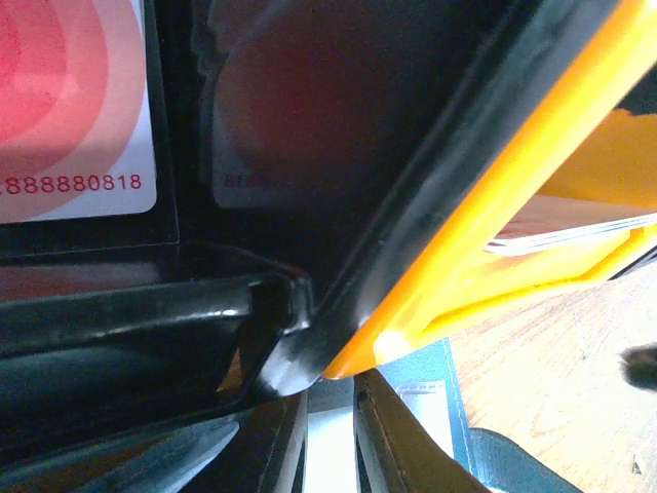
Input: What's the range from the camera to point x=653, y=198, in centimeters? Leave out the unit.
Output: 11.3
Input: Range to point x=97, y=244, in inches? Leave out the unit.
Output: 2.9
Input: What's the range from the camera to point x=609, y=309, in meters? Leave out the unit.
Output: 0.219
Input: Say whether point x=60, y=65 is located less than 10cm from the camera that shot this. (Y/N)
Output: Y
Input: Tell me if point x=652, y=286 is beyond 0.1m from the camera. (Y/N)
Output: Y
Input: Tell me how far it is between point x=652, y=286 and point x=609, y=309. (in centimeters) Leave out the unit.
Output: 7.4
